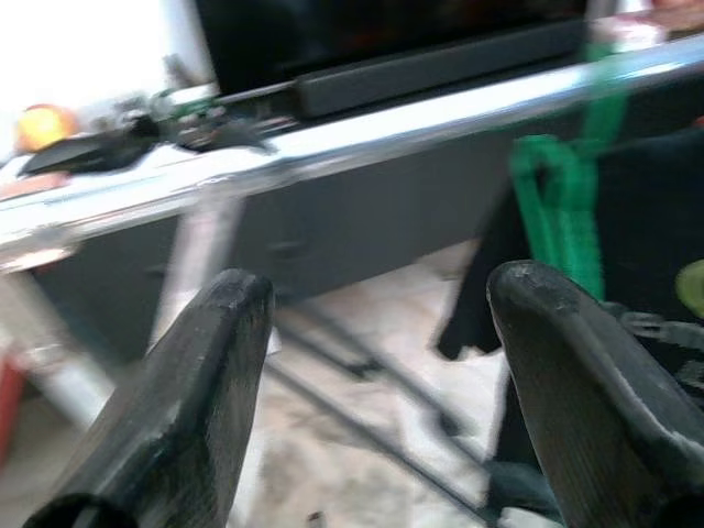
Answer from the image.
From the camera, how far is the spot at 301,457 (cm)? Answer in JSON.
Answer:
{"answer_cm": 96.0}
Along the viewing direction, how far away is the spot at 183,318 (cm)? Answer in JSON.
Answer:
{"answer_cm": 7.4}
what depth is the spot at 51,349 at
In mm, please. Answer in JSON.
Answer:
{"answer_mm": 212}
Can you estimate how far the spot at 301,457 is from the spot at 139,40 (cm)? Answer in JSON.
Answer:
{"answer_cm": 96.0}
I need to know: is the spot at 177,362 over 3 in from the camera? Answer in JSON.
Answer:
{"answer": false}
